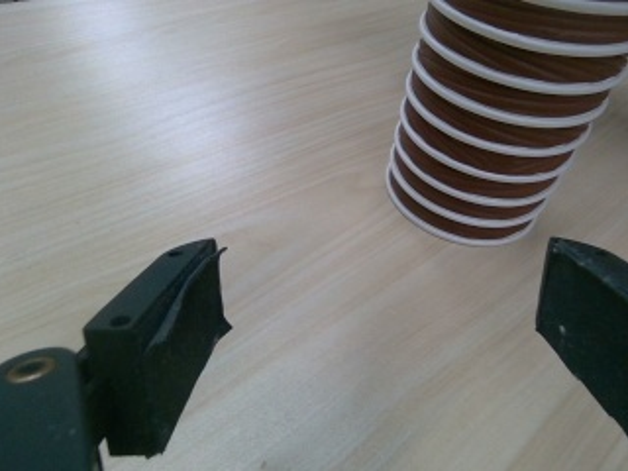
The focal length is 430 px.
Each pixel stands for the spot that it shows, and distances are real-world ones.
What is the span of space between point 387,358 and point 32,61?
0.326 m

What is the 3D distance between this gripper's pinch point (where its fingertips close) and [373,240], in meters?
0.108

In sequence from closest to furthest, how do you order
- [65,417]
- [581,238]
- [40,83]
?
1. [65,417]
2. [581,238]
3. [40,83]

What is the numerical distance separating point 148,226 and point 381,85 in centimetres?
20.7

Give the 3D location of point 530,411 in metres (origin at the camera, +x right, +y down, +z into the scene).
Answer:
(0.086, 0.069, 0.163)

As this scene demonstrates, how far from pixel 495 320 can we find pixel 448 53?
11.7cm

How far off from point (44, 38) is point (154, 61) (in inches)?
3.68

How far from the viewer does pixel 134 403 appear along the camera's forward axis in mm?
69

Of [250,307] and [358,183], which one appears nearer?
[250,307]

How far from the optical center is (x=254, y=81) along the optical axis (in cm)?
31.8

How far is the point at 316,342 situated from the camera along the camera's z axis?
179 millimetres

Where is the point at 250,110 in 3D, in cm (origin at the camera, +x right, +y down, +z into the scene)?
(-4.3, -8.5, 29.2)

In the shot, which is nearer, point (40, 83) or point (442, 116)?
point (442, 116)

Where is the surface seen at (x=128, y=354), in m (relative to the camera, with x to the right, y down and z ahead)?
(-0.028, 0.018, 0.066)

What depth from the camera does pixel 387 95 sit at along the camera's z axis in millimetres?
317

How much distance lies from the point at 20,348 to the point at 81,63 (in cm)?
23.3

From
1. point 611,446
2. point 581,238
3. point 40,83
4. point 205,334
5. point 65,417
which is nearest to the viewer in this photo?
point 65,417

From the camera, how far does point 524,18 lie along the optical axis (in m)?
0.138

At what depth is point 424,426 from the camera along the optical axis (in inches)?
6.21

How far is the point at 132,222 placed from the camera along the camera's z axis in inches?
8.62

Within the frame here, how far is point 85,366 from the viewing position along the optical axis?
6.8 cm

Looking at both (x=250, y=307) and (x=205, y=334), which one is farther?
(x=250, y=307)

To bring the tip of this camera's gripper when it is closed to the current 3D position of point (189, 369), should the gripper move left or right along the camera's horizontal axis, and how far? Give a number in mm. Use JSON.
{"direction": "left", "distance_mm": 40}

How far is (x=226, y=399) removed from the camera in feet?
0.533

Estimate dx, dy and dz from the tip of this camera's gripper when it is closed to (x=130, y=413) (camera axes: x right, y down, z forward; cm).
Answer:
(-4.5, 2.1, -4.4)

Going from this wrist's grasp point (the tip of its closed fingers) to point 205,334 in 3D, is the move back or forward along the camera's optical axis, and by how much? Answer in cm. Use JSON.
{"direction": "back", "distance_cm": 2.2}

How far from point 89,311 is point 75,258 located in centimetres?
3.2
